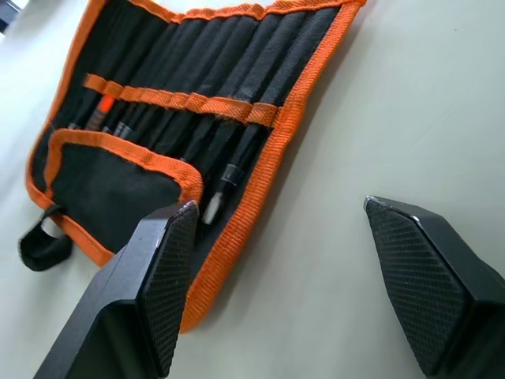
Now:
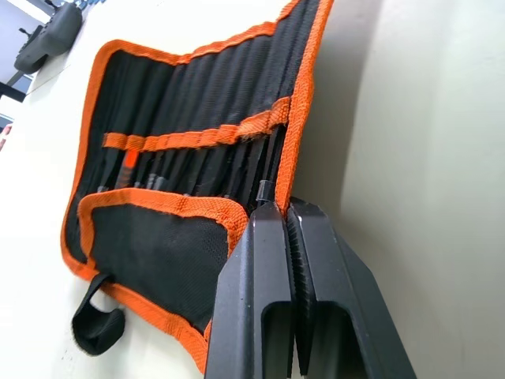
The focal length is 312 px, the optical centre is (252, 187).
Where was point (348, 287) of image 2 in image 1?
on the gripper
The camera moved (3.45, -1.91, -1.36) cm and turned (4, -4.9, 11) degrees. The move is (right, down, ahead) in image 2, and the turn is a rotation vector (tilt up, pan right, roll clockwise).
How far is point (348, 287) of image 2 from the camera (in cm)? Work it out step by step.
Match in image 1: it moves with the camera, so can't triangulate
Depth by eye: about 6.1 cm
